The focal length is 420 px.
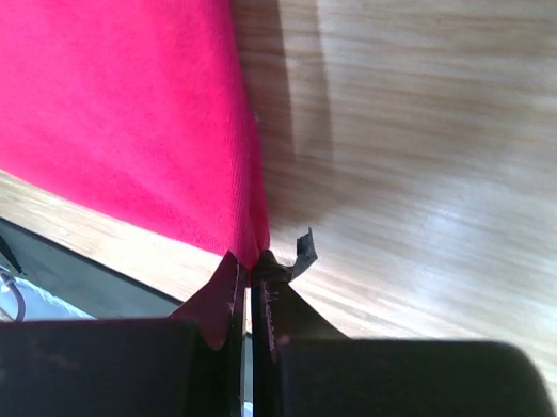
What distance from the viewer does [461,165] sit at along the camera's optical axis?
0.100m

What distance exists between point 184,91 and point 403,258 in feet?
0.275

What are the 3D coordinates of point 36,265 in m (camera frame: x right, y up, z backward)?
(-0.215, -0.050, -0.360)

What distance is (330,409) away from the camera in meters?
0.031

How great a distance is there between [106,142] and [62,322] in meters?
0.137

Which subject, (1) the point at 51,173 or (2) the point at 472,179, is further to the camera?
(1) the point at 51,173

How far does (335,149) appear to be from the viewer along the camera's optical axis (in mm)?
115

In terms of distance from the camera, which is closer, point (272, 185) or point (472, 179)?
point (472, 179)

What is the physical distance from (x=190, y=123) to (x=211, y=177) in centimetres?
1.9

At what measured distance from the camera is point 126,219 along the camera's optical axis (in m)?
0.187

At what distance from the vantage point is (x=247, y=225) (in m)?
0.134

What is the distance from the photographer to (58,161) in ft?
0.609

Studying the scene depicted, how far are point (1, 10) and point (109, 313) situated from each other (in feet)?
0.876

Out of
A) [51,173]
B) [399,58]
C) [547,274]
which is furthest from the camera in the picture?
[51,173]

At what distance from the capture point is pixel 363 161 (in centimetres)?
11.3

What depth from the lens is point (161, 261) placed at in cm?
22.7

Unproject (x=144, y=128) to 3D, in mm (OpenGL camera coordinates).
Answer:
(-46, 27, -141)

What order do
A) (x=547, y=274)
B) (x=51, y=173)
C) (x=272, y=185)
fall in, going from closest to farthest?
(x=547, y=274) < (x=272, y=185) < (x=51, y=173)

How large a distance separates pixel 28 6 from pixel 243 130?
0.268 feet

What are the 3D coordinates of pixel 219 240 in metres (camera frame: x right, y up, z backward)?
(-0.023, -0.012, -0.158)

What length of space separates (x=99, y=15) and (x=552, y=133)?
0.118 meters

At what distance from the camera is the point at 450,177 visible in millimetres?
104

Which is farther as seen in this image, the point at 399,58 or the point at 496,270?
the point at 496,270
